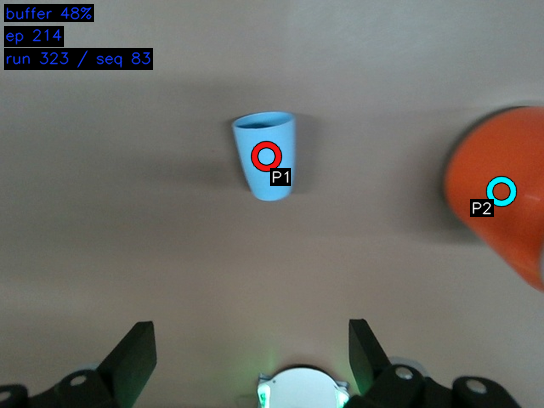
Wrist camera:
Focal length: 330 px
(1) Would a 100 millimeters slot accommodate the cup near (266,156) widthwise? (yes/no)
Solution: Yes
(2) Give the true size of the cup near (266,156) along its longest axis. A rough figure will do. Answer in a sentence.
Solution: End to end, the cup near (266,156) spans about 119 millimeters.
